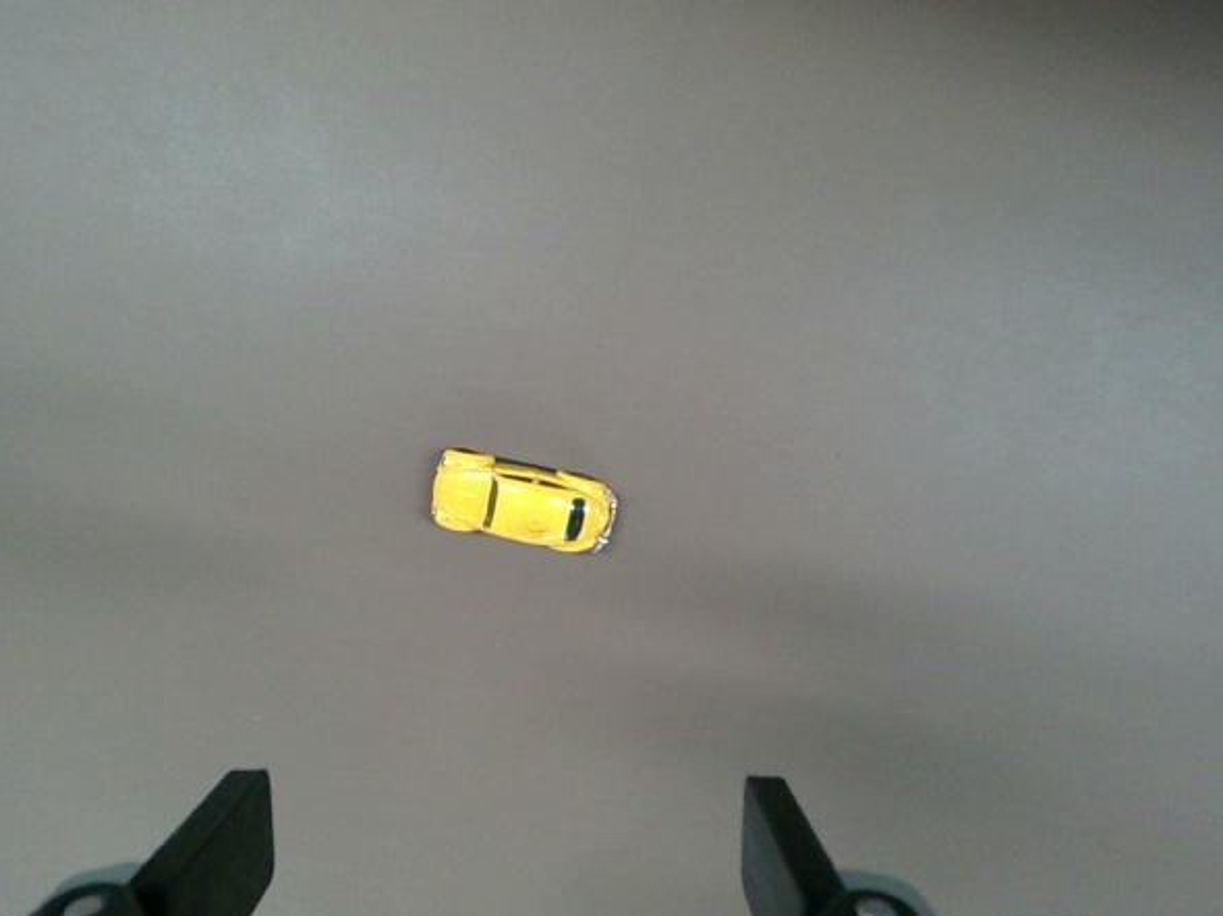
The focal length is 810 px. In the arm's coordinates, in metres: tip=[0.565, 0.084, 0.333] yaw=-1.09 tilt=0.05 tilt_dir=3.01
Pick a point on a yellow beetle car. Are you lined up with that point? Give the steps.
Yellow beetle car: pixel (508, 498)
Going straight down, the gripper lands at: (556, 524)
Gap right in the image ≈ -0.027 m
Gap up in the image ≈ 0.015 m
Image right, in the arm's axes = (cos(yaw), sin(yaw)) = (cos(-1.09), sin(-1.09)) = (0.462, -0.887)
Image up, in the arm's axes = (-sin(yaw), cos(yaw)) = (0.887, 0.462)
Move = gap right × image right + gap up × image up = -0.027 × (0.462, -0.887) + 0.015 × (0.887, 0.462) = (0.001, 0.031) m
Target = tip + move = (0.565, 0.084) + (0.001, 0.031) = (0.566, 0.115) m
Distance to move = √(0.001² + 0.031²) = 0.031 m
Lined up (within 0.02 m)? 0.031 ≥ 0.02, so no
